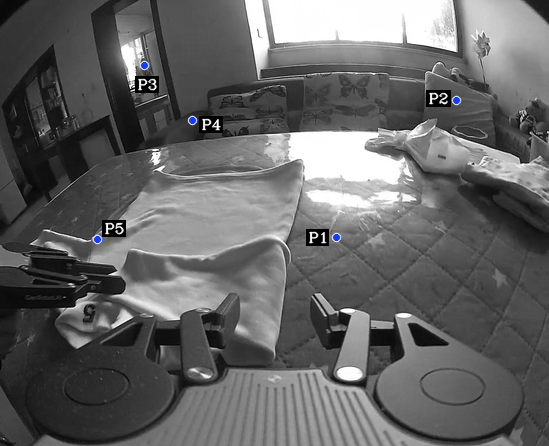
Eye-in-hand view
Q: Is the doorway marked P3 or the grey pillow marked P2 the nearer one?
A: the grey pillow
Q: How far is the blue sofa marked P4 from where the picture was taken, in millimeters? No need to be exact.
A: 1636 mm
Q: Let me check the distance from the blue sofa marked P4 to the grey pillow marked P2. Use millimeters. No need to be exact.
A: 1900 mm
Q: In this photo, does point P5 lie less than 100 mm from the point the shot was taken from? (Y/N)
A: N
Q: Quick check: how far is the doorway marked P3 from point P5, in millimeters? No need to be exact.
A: 4274 mm
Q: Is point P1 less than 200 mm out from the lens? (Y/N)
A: N
